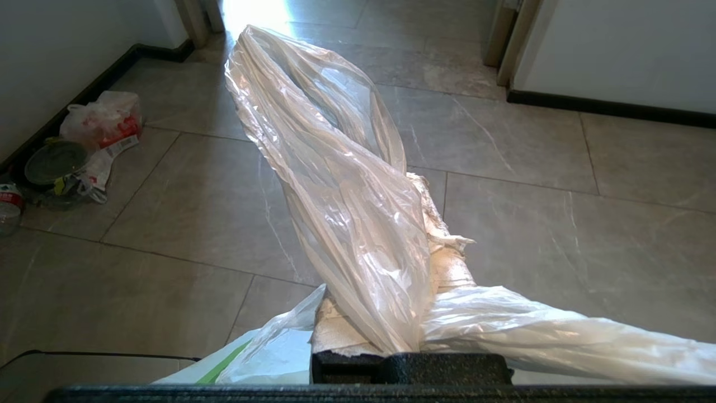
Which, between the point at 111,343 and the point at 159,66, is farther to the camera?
the point at 159,66

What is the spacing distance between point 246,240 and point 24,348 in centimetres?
47.6

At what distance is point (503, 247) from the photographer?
870mm

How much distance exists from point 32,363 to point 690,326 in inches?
52.85

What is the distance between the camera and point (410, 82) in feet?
4.220

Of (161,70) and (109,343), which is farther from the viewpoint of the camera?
(161,70)

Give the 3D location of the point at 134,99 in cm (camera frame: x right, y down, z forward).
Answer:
(-67.7, -31.0, 108.2)

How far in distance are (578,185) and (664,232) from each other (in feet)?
0.739

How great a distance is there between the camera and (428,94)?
1.244 m

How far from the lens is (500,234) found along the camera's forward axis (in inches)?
35.15

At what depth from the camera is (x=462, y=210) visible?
0.939m

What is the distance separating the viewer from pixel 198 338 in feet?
2.415

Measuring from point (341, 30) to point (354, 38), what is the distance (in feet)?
0.302

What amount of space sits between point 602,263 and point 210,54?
1469 millimetres

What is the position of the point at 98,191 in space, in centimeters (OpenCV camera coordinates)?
(-68.5, -2.9, 94.3)

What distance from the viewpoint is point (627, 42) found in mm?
1006

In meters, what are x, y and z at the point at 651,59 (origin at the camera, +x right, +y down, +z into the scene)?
(0.842, -0.413, 1.027)

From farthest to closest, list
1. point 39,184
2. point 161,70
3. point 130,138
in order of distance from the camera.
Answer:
point 161,70 → point 130,138 → point 39,184

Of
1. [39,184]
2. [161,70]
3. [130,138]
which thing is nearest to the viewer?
[39,184]

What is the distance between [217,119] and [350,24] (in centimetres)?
75.5

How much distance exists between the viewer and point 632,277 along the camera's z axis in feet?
2.704

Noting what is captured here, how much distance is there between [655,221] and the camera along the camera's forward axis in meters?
0.920

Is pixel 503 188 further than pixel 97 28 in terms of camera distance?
No
